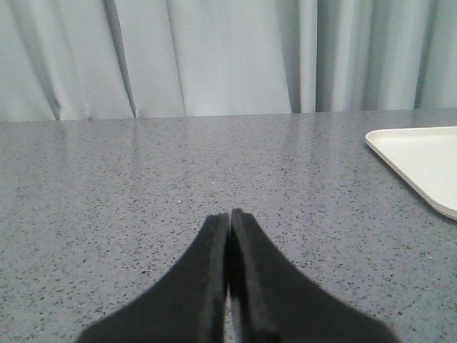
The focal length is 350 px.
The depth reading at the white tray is 39.6 cm.
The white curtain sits 58.4 cm from the camera.
